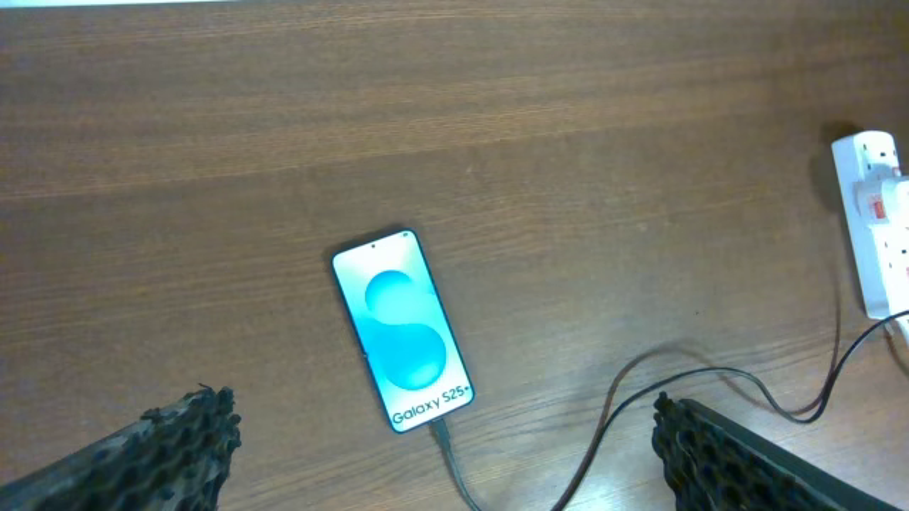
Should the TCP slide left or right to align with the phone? left
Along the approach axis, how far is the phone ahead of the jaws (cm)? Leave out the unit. 25.1
